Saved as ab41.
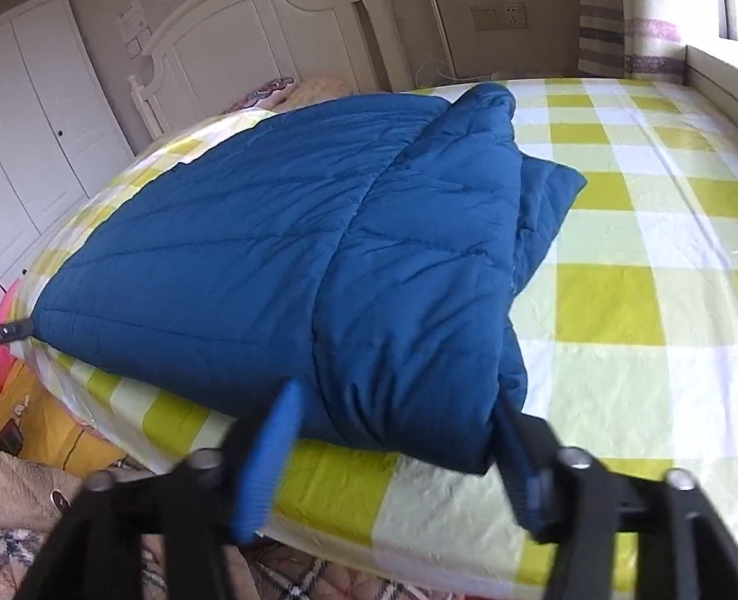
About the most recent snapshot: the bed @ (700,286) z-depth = 15 centimeters
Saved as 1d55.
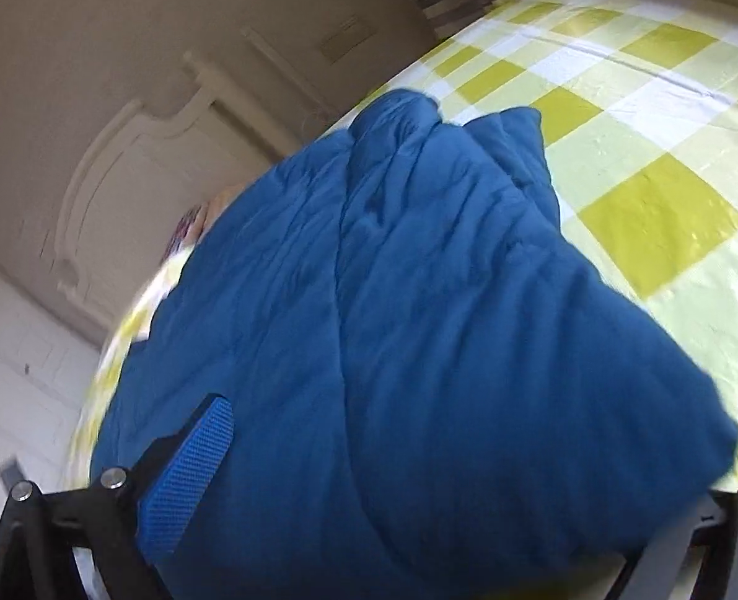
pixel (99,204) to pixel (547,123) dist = 173 centimeters
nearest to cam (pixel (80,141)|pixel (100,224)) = Pixel (80,141)
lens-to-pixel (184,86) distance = 106 centimeters
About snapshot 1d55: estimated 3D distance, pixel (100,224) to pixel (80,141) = 40 centimeters
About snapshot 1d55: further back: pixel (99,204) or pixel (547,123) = Pixel (99,204)
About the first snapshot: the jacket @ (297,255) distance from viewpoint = 16 centimeters
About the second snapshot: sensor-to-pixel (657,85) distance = 15 centimeters
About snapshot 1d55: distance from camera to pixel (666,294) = 11 centimeters
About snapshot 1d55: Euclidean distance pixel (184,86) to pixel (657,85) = 136 centimeters
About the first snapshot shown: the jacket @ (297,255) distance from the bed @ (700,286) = 21 centimeters
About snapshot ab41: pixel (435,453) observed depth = 11 centimeters
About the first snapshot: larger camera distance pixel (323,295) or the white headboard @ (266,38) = The white headboard @ (266,38)
